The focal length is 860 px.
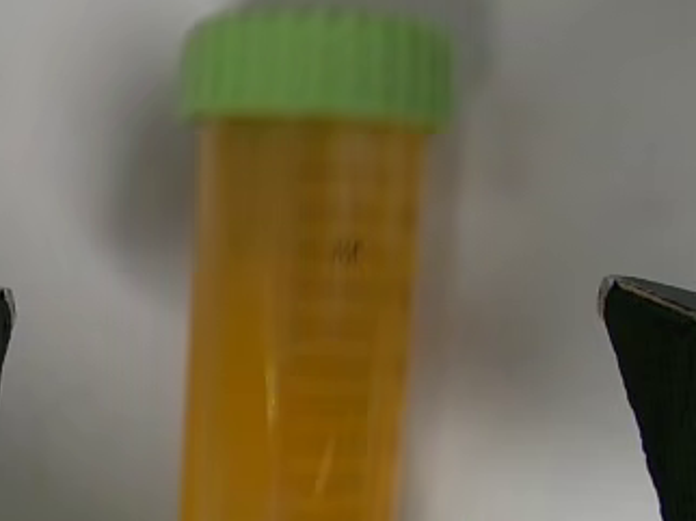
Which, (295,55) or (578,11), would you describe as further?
(578,11)

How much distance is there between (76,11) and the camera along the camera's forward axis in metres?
0.125

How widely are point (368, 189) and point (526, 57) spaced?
0.114 feet

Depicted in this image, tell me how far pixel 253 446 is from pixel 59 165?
5.3 cm

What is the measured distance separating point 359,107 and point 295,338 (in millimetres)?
28

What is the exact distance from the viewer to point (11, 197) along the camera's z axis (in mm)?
126

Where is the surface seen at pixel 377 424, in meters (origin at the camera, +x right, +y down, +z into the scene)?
(0.003, 0.020, 0.107)

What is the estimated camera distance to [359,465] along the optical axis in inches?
4.19

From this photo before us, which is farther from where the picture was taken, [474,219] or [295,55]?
[474,219]

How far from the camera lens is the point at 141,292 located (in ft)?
0.407

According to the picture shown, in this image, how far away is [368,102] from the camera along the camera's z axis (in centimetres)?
9.9

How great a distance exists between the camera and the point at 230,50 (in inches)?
3.88

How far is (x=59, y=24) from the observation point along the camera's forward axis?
0.125 meters

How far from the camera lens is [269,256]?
0.104m

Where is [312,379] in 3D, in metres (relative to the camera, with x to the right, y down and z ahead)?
(-0.005, 0.014, 0.104)

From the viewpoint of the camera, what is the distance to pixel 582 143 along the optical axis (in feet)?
0.400

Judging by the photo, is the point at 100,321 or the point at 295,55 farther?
the point at 100,321

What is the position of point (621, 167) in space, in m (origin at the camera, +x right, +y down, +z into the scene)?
(0.036, -0.013, 0.122)

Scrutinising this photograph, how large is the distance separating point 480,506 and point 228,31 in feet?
0.233

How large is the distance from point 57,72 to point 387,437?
0.237ft
